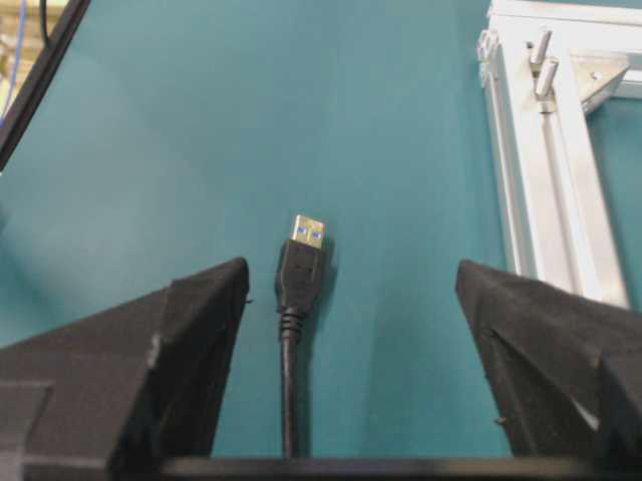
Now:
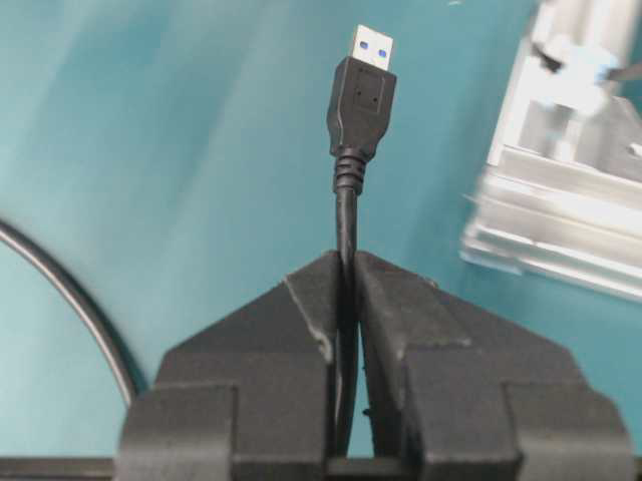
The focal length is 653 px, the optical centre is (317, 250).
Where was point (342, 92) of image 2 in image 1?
moved
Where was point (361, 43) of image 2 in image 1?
moved
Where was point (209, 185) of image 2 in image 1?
out of view
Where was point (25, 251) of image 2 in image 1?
out of view
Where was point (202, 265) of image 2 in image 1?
out of view
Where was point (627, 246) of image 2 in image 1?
out of view
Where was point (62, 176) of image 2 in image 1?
out of view
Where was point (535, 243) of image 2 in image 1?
out of view
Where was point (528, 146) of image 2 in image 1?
out of view
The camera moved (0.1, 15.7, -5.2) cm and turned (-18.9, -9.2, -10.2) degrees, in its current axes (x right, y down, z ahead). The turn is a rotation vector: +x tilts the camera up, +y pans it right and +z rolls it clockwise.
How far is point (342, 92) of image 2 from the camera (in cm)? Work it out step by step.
Same point in image 1: it moved, so can't triangulate
Depth by eye: about 16.2 cm
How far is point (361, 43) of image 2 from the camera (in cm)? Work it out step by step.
Same point in image 1: it moved, so can't triangulate
Depth by eye: about 16.8 cm
